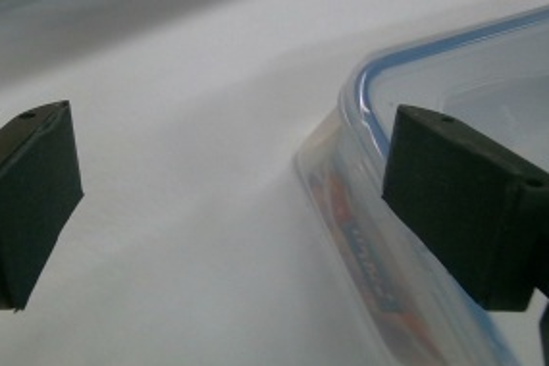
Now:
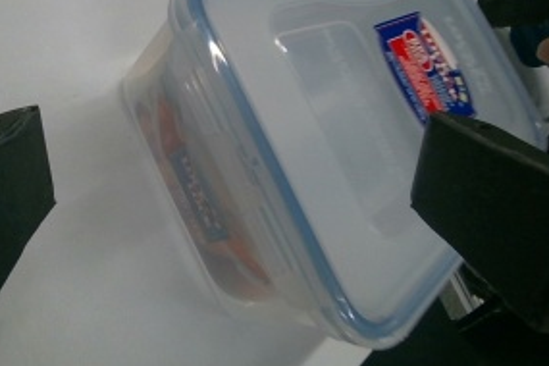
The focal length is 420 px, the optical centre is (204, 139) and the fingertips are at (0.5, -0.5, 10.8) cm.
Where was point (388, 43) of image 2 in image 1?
out of view
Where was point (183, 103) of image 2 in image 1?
[354, 184]
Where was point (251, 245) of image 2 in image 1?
[425, 325]
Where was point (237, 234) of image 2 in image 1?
[410, 310]
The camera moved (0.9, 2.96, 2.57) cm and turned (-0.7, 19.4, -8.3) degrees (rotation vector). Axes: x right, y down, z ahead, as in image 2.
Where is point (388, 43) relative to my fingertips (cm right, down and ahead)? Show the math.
In image 1: out of view, so can't triangulate
Depth by eye ≈ 15.9 cm
Right of the camera = (x - centre x) · depth / focal length = (388 - 204) · 15.9 / 420 = 7.0 cm
Down from the camera = (y - centre y) · depth / focal length = (43 - 139) · 15.9 / 420 = -3.6 cm
From the fingertips = (right, down, depth) - fingertips = (7.0, -3.6, 15.9) - (0.5, -0.5, 10.8) = (6.5, -3.1, 5.1) cm
Would closing now pinch that exact spot? no
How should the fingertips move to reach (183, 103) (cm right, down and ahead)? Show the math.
In image 1: (354, 184)
Lens distortion: small
Corrected for the turn = (354, 184) rotated by (0.7, -19.4, 8.3) degrees = (199, 186)
Parallax in y = 186 - 103 = 83 px
Pixels from centre = 186 - 139 = 47 px
Depth = (focal length · move down - pixels from centre · move ahead) / parallax = (420 · 2.96 - 47 · 2.57) / 83 = (1243.2 - 120.79) / 83 = 1122.41 / 83 = 13.5 cm
Right of the camera = (x - centre x) · depth / focal length = (183 - 204) · 13.5 / 420 = -0.7 cm
Down from the camera = (y - centre y) · depth / focal length = (103 - 139) · 13.5 / 420 = -1.2 cm
From the fingertips = (right, down, depth) - fingertips = (-0.7, -1.2, 13.5) - (0.5, -0.5, 10.8) = (-1.2, -0.7, 2.7) cm
Would closing now pinch that exact spot? no
